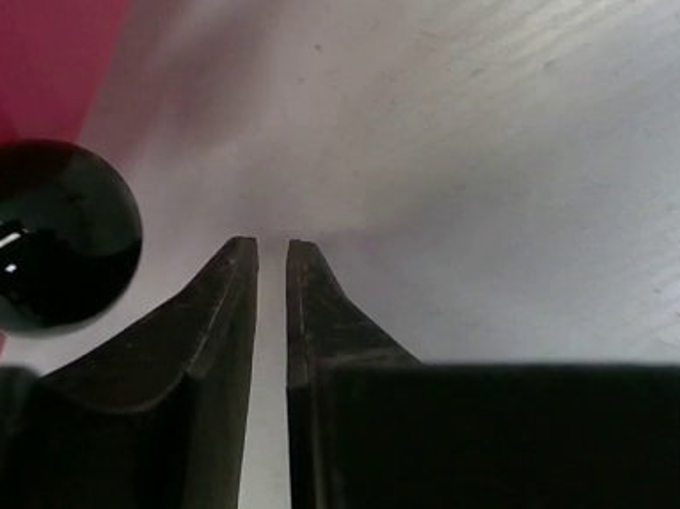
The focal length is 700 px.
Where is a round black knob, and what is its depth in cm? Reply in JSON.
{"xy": [38, 231], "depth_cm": 9.5}
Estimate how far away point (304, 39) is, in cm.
16.4
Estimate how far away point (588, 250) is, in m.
0.143
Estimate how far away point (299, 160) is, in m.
0.169
